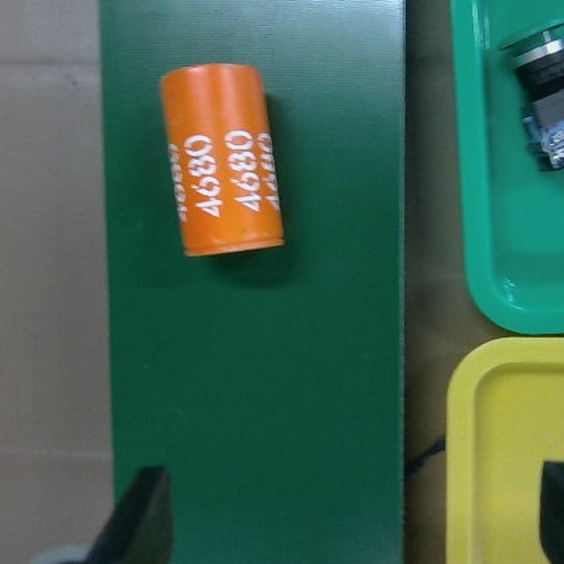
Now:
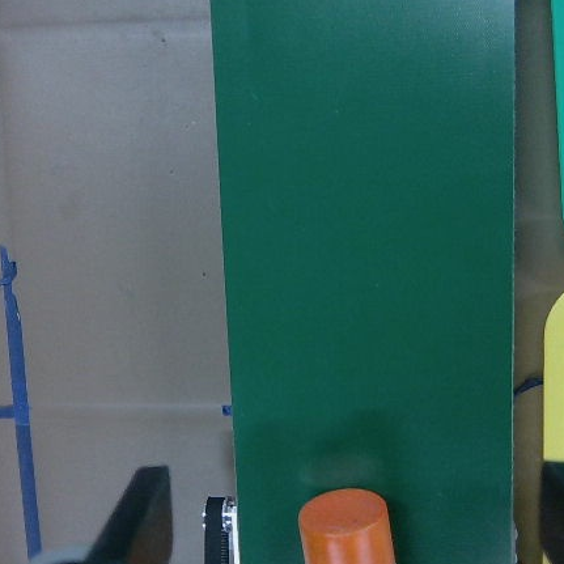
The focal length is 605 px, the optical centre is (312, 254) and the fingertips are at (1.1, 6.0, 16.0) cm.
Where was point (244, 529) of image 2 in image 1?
out of view
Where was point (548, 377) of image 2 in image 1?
[450, 443]
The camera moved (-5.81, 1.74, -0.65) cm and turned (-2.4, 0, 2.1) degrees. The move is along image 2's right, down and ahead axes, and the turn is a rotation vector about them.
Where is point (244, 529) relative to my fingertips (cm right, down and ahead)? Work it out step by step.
Match in image 1: out of view, so can't triangulate
Estimated depth ~ 33.3 cm
Right of the camera = (x - centre x) * depth / focal length = (244 - 312) * 33.3 / 605 = -3.7 cm
Down from the camera = (y - centre y) * depth / focal length = (529 - 254) * 33.3 / 605 = 15.1 cm
Offset = (right, down, depth) - fingertips = (-3.7, 15.1, 33.3) - (1.1, 6.0, 16.0) = (-4.8, 9.1, 17.3) cm
Would the fingertips close on that exact spot? no
